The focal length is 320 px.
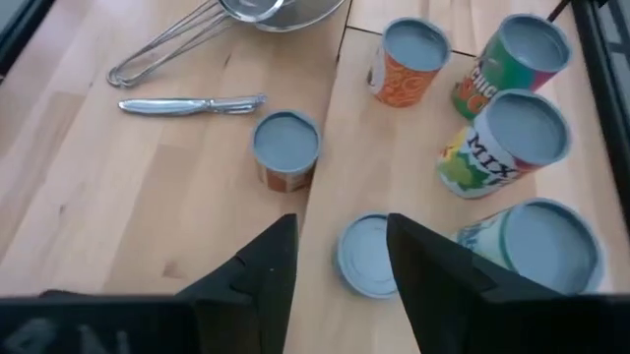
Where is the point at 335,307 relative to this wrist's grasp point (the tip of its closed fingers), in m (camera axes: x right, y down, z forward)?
(0.007, 0.085, 0.144)

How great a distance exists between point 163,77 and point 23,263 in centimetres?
23.1

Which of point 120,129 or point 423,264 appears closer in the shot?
point 423,264

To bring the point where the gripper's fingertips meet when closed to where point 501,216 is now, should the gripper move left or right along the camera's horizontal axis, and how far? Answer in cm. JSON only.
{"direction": "right", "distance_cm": 11.7}

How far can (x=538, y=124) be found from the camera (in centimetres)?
25.1

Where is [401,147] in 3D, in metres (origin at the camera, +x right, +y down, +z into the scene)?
(0.088, -0.030, 0.318)

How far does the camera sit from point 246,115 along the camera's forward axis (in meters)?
0.37

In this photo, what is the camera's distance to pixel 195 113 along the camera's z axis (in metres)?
0.36

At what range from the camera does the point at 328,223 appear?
0.28 m

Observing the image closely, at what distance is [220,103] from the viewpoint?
1.176ft

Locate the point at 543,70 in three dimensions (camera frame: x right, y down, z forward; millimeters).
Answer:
(196, -91, 268)

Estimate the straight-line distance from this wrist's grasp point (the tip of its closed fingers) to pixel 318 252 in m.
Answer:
0.17

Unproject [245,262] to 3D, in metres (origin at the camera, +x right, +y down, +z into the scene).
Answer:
(-0.015, 0.019, 0.070)

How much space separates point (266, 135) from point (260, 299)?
25.2 centimetres

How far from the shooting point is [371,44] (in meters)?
0.37

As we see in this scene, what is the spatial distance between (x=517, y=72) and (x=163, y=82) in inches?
14.37

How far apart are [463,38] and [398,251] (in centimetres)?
45.1

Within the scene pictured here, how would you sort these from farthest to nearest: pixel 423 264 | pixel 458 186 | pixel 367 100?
1. pixel 367 100
2. pixel 458 186
3. pixel 423 264

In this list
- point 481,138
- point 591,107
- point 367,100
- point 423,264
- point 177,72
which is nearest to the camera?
point 423,264

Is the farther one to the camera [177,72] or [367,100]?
[177,72]

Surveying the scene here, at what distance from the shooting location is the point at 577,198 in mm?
367

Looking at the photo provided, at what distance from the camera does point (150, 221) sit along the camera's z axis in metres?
0.31

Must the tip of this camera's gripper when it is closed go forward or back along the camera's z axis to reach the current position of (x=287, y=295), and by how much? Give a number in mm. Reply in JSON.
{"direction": "back", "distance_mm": 19}

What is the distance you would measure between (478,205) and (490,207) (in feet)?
0.04

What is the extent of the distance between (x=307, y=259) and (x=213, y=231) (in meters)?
0.10

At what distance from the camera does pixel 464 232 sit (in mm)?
258

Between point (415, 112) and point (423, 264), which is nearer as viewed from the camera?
point (423, 264)
